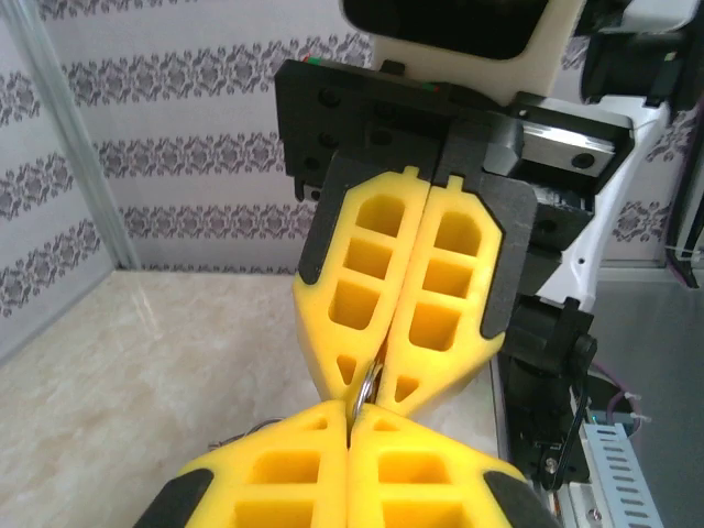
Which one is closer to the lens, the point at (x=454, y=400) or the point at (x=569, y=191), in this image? the point at (x=569, y=191)
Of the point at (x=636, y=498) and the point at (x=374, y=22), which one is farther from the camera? the point at (x=636, y=498)
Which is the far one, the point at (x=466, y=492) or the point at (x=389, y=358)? the point at (x=389, y=358)
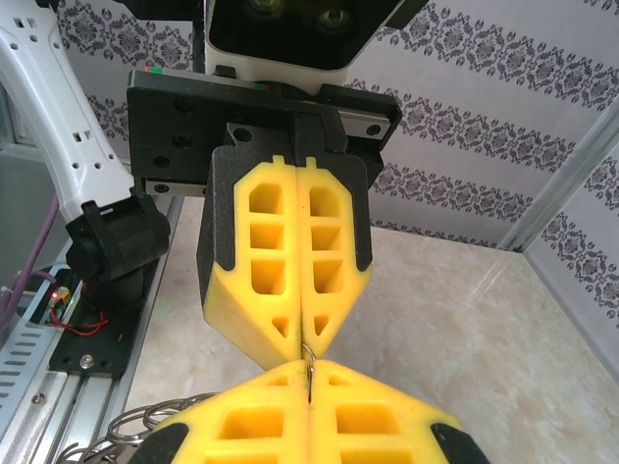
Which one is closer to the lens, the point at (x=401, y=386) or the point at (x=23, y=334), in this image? the point at (x=23, y=334)
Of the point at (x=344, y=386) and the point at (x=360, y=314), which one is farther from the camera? the point at (x=360, y=314)
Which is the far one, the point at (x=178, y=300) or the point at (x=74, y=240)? the point at (x=178, y=300)
